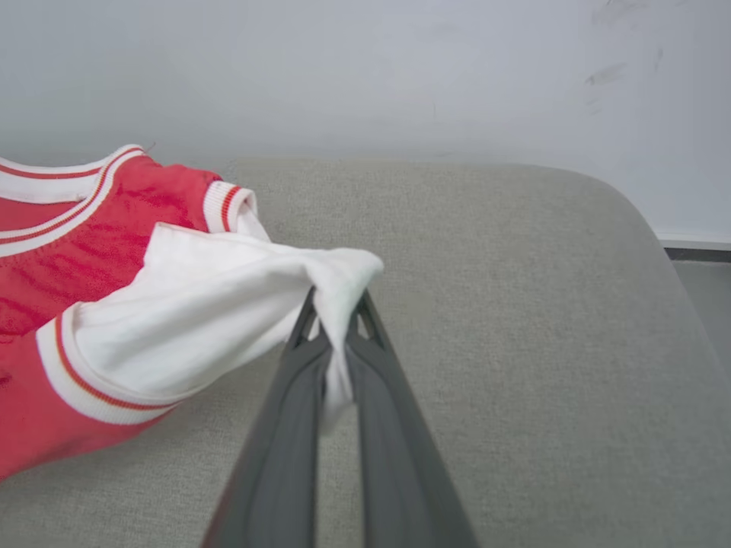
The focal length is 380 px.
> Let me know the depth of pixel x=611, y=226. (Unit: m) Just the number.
0.367
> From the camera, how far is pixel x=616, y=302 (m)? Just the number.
0.311
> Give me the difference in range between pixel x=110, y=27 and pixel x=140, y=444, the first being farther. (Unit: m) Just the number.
0.201
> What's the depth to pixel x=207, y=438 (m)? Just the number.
0.224
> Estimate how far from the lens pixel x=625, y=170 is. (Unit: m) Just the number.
0.598
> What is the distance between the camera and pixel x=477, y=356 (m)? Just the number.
0.270
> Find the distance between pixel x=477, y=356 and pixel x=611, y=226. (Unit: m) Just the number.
0.209
